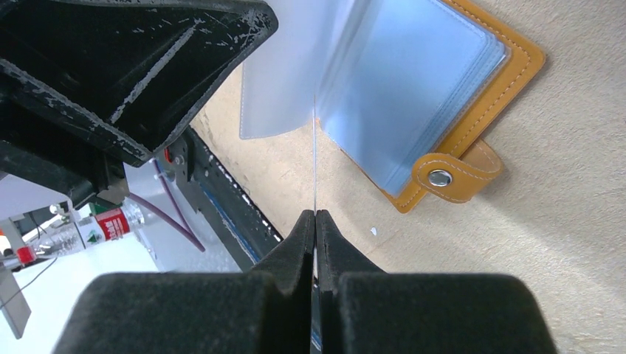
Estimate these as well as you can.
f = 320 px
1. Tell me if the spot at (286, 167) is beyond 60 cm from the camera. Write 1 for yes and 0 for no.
0
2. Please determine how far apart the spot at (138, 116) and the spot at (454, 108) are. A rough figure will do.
Approx. 13 cm
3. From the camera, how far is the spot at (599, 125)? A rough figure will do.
Approx. 11 cm
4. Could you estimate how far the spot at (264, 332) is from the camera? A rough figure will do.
Approx. 3 cm
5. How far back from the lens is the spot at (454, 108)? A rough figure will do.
Approx. 14 cm
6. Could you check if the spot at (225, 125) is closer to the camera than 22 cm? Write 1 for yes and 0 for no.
0
